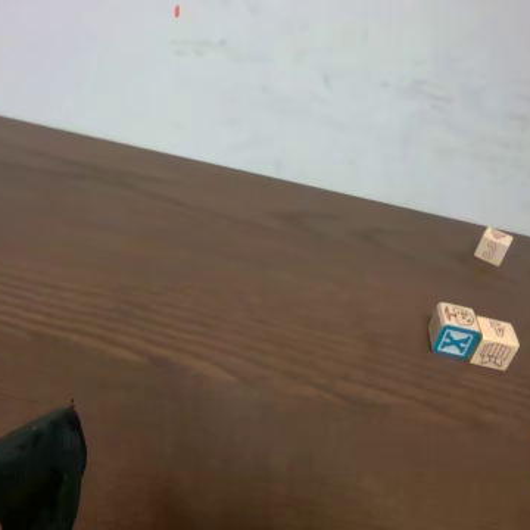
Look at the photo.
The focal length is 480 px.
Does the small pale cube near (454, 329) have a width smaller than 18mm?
no
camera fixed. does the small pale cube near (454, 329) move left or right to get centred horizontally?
left
